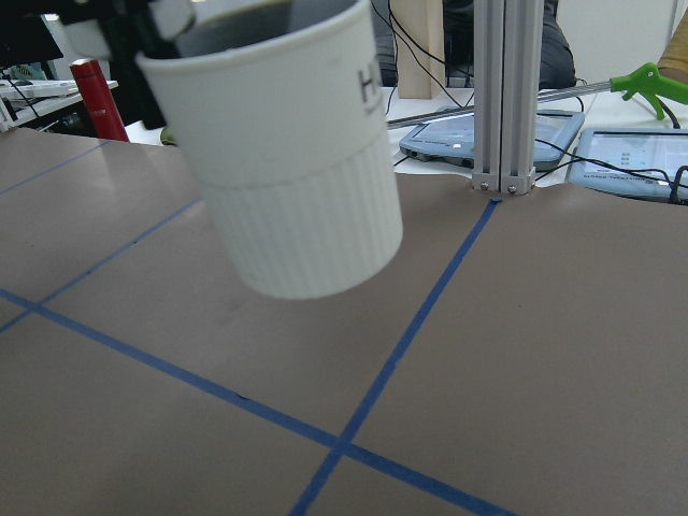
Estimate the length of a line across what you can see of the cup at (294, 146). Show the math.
Real size: about 7.8 cm
Opposite edges: (201, 191), (382, 105)
Apparent size = sqrt((382 - 201)^2 + (191 - 105)^2) = 200 px
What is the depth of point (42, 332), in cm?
50.5
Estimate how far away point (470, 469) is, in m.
0.315
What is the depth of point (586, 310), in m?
0.417
